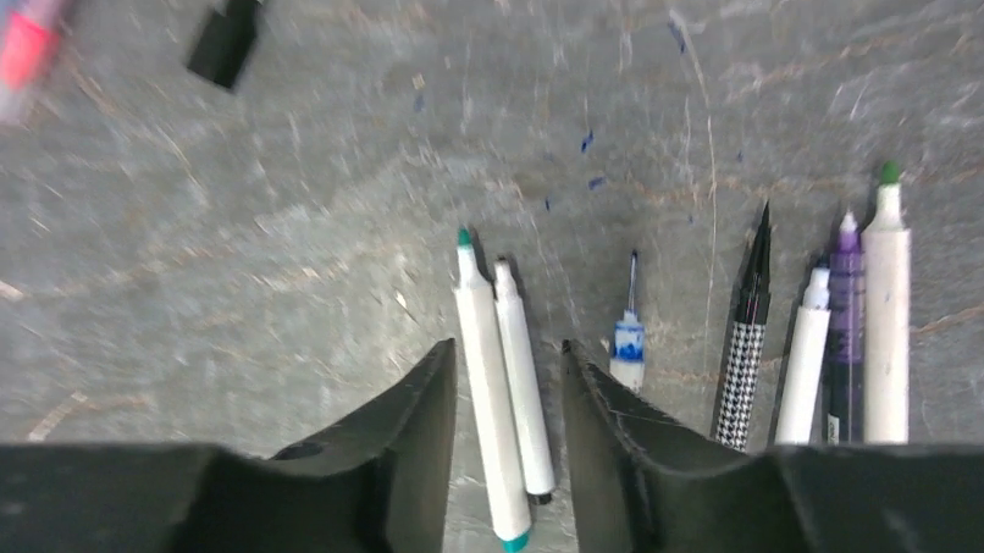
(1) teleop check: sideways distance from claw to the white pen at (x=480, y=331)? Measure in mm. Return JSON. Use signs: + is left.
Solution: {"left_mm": 10}
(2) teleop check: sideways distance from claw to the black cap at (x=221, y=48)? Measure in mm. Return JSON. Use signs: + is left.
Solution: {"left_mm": 96}
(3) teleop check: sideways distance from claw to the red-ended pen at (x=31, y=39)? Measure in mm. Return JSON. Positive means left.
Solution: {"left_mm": 172}
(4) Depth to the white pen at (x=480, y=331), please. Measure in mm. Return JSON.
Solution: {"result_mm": 179}
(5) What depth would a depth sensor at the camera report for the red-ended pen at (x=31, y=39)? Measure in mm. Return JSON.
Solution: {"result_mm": 189}
